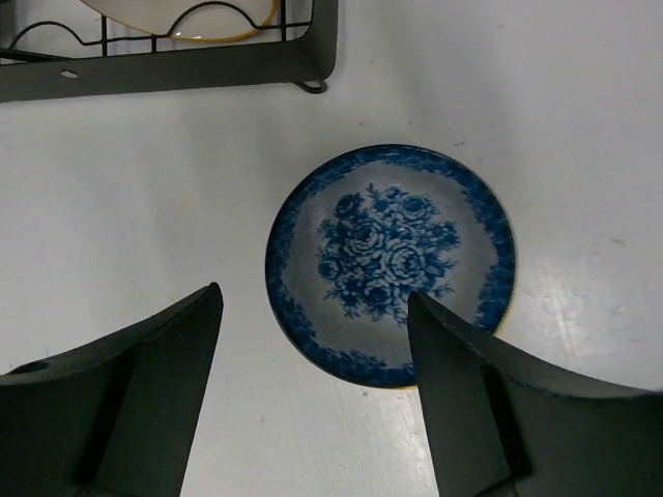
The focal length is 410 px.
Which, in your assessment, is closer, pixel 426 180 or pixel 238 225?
pixel 426 180

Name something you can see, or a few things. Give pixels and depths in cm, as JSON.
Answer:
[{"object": "blue-and-white floral bowl", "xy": [393, 260], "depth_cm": 23.8}]

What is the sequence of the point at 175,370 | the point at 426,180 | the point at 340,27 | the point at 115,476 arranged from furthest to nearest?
the point at 340,27
the point at 426,180
the point at 175,370
the point at 115,476

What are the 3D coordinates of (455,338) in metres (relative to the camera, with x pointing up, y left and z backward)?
(-0.021, -0.030, -0.096)

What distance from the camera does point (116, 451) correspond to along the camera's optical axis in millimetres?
79

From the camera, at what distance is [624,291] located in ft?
0.77

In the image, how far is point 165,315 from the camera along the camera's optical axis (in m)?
0.11

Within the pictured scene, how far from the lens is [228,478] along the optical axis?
28.8 centimetres

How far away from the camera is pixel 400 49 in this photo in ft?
0.84

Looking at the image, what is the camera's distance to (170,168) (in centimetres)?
29.0

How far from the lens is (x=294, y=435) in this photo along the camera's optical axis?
0.28 m

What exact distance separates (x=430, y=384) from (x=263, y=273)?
0.593 feet

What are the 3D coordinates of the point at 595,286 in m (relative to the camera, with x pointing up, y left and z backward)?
(-0.021, -0.158, -0.239)

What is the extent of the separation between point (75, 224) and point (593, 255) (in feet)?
1.17

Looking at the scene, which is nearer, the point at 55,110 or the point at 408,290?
the point at 408,290

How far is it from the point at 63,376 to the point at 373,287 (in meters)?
0.19

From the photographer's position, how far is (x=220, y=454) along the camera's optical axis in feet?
0.95

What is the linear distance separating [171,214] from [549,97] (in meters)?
0.26
